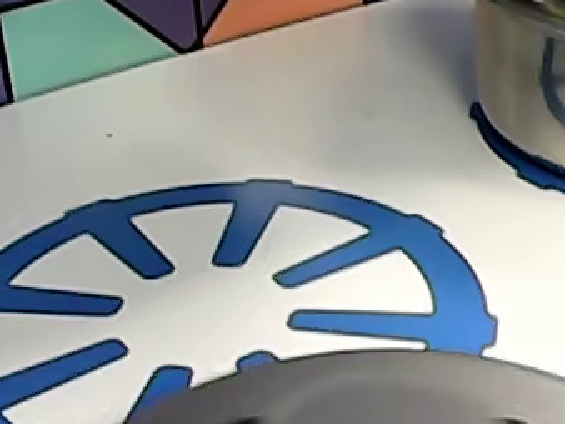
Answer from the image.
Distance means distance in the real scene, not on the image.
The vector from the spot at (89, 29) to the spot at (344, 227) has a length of 11.9 centimeters.
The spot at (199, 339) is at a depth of 18.3 centimeters.
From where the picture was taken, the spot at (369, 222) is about 21.6 centimeters away.
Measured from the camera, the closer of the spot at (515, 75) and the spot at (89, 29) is the spot at (515, 75).
